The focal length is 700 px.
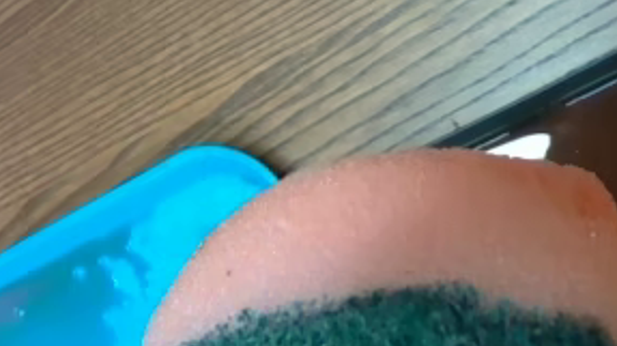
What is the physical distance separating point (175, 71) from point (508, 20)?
178 mm

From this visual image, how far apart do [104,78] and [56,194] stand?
0.07m

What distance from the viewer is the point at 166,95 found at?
392mm

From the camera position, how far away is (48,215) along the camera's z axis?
43.1 cm

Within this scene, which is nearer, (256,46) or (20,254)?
(256,46)

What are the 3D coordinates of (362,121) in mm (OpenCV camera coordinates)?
(28, -25, 346)

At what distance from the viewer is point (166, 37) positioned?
0.39 metres

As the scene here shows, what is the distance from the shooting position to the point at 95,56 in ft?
1.34

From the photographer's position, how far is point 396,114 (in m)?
0.34

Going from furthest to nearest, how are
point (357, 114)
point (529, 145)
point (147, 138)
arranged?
point (147, 138) > point (357, 114) > point (529, 145)

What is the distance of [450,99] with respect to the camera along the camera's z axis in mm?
327

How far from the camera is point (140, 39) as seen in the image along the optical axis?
39.7 centimetres

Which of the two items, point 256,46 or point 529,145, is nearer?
point 529,145

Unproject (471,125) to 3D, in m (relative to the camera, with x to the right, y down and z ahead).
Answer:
(0.076, -0.022, 0.316)

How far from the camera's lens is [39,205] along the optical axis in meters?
0.43

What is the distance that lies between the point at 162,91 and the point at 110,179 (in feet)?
0.20

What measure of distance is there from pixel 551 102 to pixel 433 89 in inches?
2.24

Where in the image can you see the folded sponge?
(400, 319)
